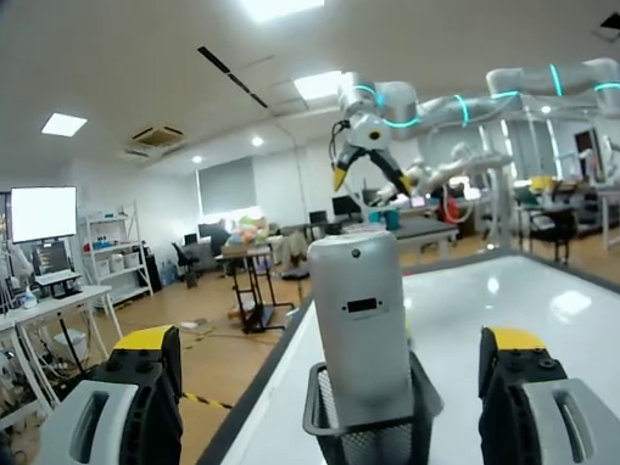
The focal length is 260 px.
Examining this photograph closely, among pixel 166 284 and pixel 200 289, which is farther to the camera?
pixel 166 284

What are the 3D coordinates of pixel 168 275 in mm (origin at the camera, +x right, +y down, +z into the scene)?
(-2960, 922, 4774)

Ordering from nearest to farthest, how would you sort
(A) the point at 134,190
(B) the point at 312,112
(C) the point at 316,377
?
(C) the point at 316,377, (B) the point at 312,112, (A) the point at 134,190

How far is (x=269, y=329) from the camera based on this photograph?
2.28 meters

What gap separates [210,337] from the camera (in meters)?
2.18

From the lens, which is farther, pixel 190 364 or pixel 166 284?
pixel 166 284

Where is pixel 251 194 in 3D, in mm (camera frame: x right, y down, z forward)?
(-1208, -776, 5182)

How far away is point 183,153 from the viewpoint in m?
4.34

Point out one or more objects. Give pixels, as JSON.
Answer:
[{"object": "black mesh holder", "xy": [364, 454]}]

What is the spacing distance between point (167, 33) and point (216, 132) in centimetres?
258.4

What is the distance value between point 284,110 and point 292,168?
1.49 m

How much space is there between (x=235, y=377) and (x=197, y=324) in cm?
123.7

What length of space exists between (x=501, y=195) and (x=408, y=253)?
6.351 ft

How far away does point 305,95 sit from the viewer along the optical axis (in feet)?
10.57

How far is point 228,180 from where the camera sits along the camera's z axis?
5.23 m

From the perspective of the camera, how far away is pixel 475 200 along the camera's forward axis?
3994mm

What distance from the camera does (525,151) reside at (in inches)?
133.95

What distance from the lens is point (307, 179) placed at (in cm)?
502.1
